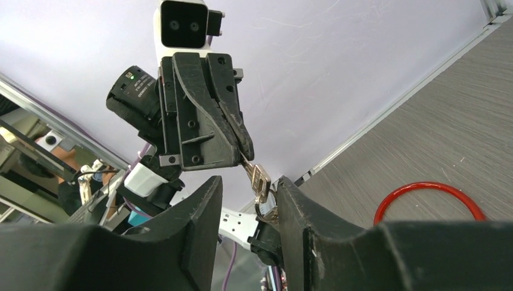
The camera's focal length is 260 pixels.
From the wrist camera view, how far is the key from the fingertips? Approximately 9 mm.
